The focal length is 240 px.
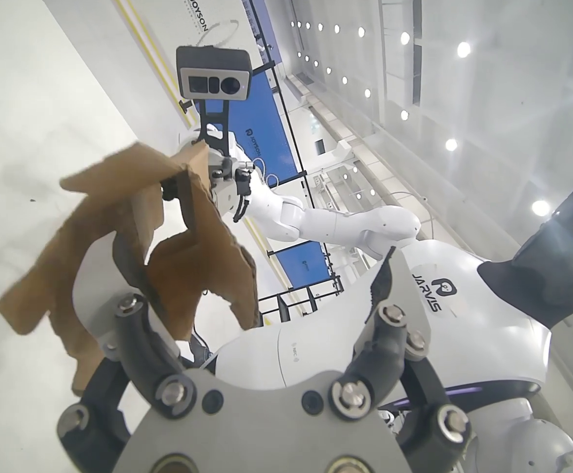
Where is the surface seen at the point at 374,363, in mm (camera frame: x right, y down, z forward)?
(25, 36, 67)

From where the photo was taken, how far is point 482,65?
3.173 meters

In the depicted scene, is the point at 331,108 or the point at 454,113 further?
the point at 331,108

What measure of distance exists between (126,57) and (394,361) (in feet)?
9.022

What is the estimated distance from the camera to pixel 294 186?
140.51 inches

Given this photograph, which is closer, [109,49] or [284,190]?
[109,49]

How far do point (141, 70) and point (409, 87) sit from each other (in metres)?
4.692

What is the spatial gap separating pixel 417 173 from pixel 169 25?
508.2cm

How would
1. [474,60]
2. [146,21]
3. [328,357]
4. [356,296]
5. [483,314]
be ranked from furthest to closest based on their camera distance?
1. [474,60]
2. [146,21]
3. [356,296]
4. [328,357]
5. [483,314]

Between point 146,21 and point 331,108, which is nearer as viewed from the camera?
point 146,21

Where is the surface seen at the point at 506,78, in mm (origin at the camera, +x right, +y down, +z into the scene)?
(2871, -2044, 2986)

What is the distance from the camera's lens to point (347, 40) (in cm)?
533.0

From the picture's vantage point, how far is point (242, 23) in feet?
7.192

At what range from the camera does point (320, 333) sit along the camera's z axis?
48.1 centimetres

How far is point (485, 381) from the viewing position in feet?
1.056

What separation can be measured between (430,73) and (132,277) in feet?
17.701

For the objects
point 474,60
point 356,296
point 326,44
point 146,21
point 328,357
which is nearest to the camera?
point 328,357

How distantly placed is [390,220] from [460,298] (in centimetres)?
24.4

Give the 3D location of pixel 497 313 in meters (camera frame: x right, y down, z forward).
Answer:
(0.317, 0.116, 0.356)

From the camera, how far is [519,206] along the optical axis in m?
3.568

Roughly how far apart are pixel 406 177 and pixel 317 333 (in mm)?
5975

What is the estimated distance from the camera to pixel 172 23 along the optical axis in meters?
2.090

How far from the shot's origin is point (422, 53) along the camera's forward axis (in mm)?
3909
